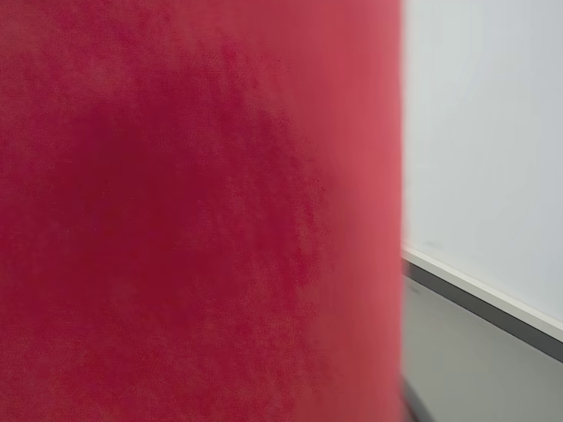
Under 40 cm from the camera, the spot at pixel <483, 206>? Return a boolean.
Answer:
False
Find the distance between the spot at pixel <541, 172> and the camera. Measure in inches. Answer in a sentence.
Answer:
From where the picture was taken, the spot at pixel <541, 172> is about 22.8 in away.
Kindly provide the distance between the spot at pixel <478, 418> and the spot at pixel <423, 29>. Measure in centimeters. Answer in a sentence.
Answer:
The direct distance between the spot at pixel <478, 418> and the spot at pixel <423, 29> works out to 59.0 cm.
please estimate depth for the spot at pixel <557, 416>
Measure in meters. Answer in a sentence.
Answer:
The spot at pixel <557, 416> has a depth from the camera of 0.530 m.
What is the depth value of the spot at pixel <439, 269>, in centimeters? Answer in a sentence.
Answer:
In this image, the depth of the spot at pixel <439, 269> is roughly 77.3 cm.
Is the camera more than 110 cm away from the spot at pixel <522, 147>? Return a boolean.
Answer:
False
